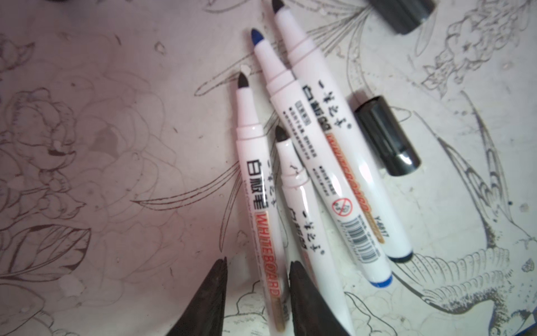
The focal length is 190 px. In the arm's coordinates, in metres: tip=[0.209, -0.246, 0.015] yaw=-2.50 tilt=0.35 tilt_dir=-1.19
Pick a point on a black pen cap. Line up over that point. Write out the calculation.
Black pen cap: pixel (386, 137)
Where the gripper would land: (259, 271)
Offset right in the image ~ 0.057 m
Offset up in the image ~ 0.063 m
Image right, in the arm's axes = (cos(yaw), sin(yaw)) = (cos(-2.50), sin(-2.50)) = (-0.801, -0.598)
Image up, in the arm's axes = (-sin(yaw), cos(yaw)) = (0.598, -0.801)
Move = offset right * image right + offset up * image up = 0.057 * (-0.801, -0.598) + 0.063 * (0.598, -0.801) = (-0.008, -0.085) m
Goal = tip + move = (0.209, -0.246) + (-0.008, -0.085) = (0.201, -0.331) m
Distance to move = sqrt((-0.008)**2 + (-0.085)**2) = 0.085 m
Lined up before the move (within 0.02 m)? 0.085 >= 0.02, so no
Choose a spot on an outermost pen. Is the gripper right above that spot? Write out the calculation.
Outermost pen: pixel (255, 186)
Where the gripper would land: (259, 271)
Offset right in the image ~ -0.002 m
Offset up in the image ~ 0.043 m
Image right, in the arm's axes = (cos(yaw), sin(yaw)) = (cos(-2.50), sin(-2.50)) = (-0.801, -0.598)
Image up, in the arm's axes = (-sin(yaw), cos(yaw)) = (0.598, -0.801)
Move = offset right * image right + offset up * image up = -0.002 * (-0.801, -0.598) + 0.043 * (0.598, -0.801) = (0.027, -0.033) m
Goal = tip + move = (0.209, -0.246) + (0.027, -0.033) = (0.236, -0.279) m
Distance to move = sqrt(0.027**2 + (-0.033)**2) = 0.043 m
Lined up (within 0.02 m)? 0.043 >= 0.02, so no
